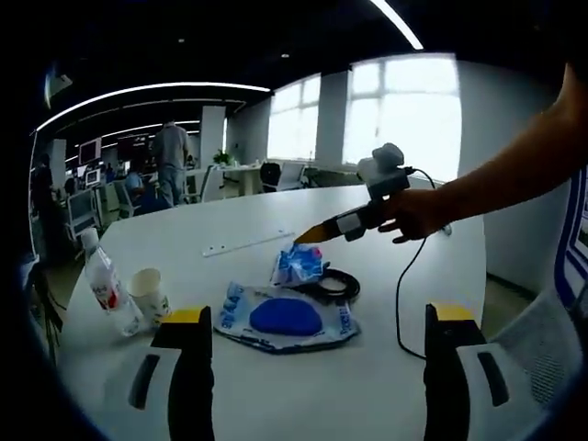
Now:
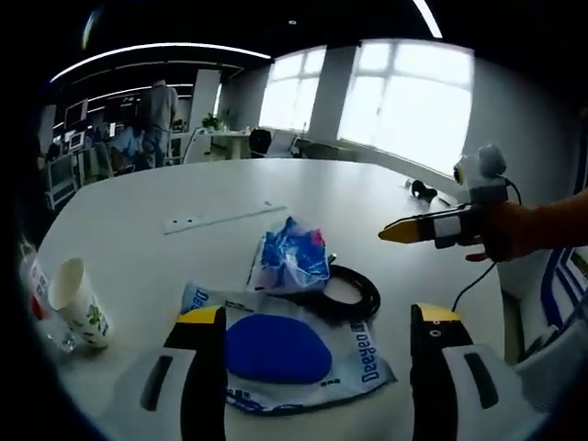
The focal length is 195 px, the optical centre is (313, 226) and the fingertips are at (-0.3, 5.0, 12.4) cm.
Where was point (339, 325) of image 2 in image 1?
[329, 303]
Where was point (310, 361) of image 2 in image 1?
[307, 323]
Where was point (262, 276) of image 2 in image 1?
[279, 276]
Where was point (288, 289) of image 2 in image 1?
[295, 283]
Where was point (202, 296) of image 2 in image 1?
[239, 290]
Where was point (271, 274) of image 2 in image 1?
[284, 273]
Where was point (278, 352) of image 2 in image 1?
[288, 317]
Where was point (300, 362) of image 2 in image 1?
[301, 322]
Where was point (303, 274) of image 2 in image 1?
[304, 272]
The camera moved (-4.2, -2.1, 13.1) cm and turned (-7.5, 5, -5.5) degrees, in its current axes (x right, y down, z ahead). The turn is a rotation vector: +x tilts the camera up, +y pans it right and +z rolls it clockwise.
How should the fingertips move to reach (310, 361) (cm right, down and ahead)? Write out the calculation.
Match in image 1: (307, 323)
Lens distortion: too large to triangulate
Depth: about 15.0 cm
Right of the camera: about -0.2 cm
Down from the camera: about 12.6 cm
Offset = (right, down, depth) - fingertips = (-0.2, 12.6, 15.0) - (-0.3, 5.0, 12.4) = (0.1, 7.6, 2.6) cm
Between the fingers? no
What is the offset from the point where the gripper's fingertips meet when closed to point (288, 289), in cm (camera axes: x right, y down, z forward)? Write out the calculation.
Match in image 1: (295, 283)
Lens distortion: small
With the camera's turn undone = (295, 283) rotated by (7.5, -5, 5.5) degrees = (274, 254)
Disparity in y = 254 - 289 = -35 px
Pixels from centre = 254 - 226 = 28 px
Depth = (focal length * move down - pixels from centre * move ahead) / disparity = (195 * (-2.1) - 28 * 13.1) / (-35) = (-409.5 - 366.8) / (-35) = -776.3 / (-35) = 22.2 cm
Right of the camera: about -2.9 cm
Down from the camera: about 7.6 cm
Offset = (right, down, depth) - fingertips = (-2.9, 7.6, 22.2) - (-0.3, 5.0, 12.4) = (-2.6, 2.6, 9.8) cm
Between the fingers? no
